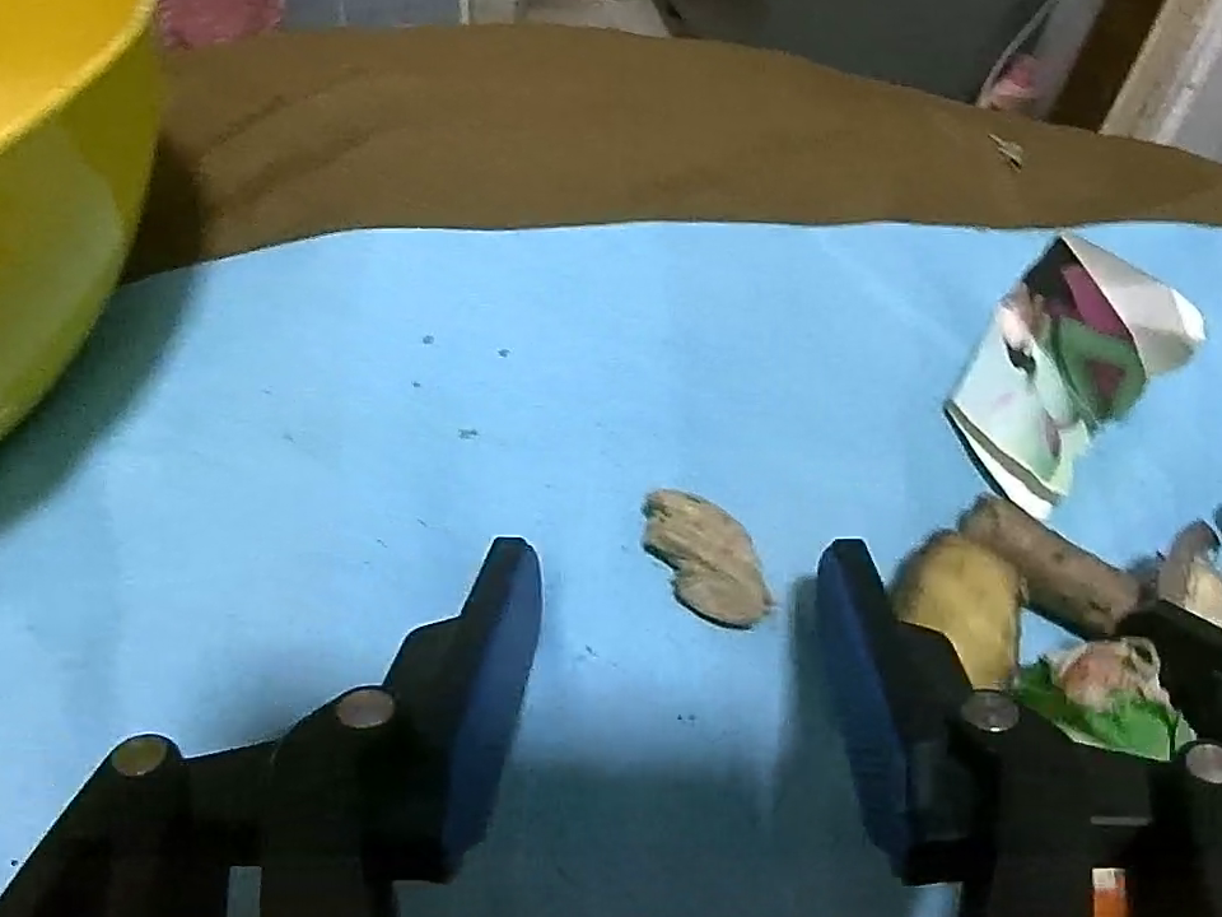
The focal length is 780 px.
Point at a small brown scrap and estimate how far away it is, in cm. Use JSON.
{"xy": [707, 573], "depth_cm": 12.2}
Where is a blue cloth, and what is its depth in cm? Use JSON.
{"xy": [312, 471], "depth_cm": 12.0}
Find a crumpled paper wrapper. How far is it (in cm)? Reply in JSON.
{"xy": [1069, 380], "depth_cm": 16.4}
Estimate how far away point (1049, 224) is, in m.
0.19
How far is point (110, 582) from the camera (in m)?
0.10
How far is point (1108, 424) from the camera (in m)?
0.16
